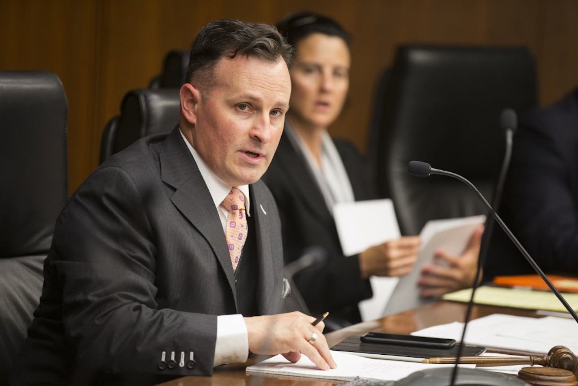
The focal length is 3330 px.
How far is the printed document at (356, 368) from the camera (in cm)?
467.1
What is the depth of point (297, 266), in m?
5.45
